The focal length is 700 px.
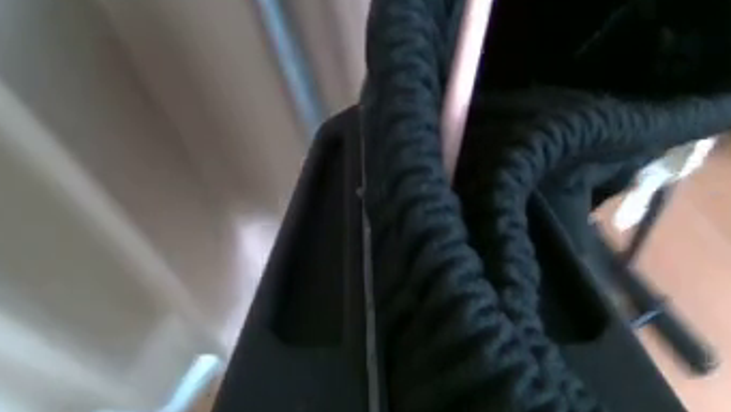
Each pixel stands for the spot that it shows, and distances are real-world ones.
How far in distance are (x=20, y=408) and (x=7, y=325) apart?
0.26 metres

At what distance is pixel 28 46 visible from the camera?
0.50 meters

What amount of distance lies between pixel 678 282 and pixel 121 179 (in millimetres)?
946

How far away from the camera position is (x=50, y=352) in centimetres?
87.4

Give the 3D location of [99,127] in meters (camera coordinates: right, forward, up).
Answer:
(-0.233, 0.605, 0.069)

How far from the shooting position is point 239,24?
56.9 centimetres

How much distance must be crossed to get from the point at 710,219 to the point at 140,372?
3.251 feet

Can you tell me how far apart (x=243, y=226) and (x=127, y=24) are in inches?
15.66

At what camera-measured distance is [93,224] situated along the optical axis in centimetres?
69.4

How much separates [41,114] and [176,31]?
127 millimetres

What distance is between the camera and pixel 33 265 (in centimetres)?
71.4

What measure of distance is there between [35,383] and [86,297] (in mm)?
205

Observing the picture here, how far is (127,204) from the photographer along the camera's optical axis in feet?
2.25

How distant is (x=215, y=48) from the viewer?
1.944ft

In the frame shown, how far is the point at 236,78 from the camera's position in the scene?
2.074 feet

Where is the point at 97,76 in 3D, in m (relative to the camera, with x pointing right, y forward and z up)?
(-0.224, 0.573, 0.109)

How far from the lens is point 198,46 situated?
0.59m

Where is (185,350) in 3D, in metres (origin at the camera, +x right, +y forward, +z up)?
(-0.279, 1.087, -0.223)
